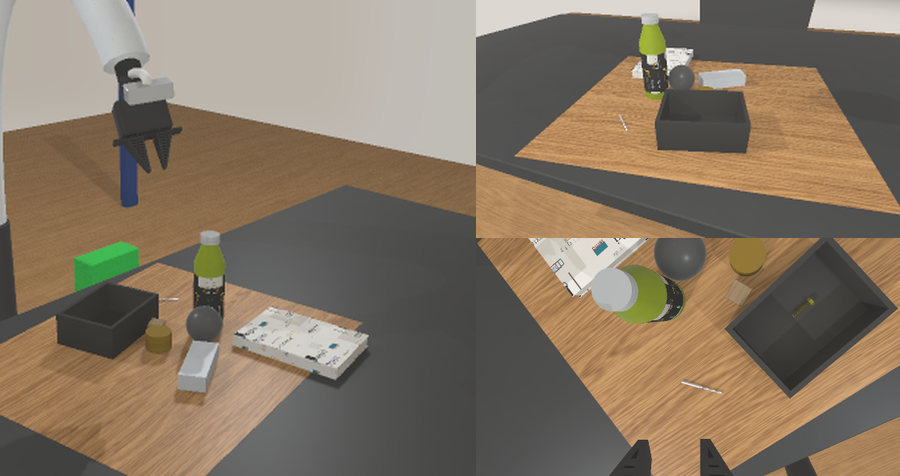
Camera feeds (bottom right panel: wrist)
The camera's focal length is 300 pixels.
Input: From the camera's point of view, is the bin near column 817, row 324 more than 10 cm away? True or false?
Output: True
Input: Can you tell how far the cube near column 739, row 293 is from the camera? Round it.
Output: The cube near column 739, row 293 is at a depth of 33 cm.
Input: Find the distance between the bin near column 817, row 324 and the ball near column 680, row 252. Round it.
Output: The bin near column 817, row 324 and the ball near column 680, row 252 sit about 17 cm from each other.
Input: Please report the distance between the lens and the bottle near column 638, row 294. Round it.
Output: In this image, the depth of the bottle near column 638, row 294 is roughly 23 cm.
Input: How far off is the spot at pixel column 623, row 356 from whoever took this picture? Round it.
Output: From the look of it, the spot at pixel column 623, row 356 is 39 cm from the camera.
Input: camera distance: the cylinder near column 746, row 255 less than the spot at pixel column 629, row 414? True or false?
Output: True
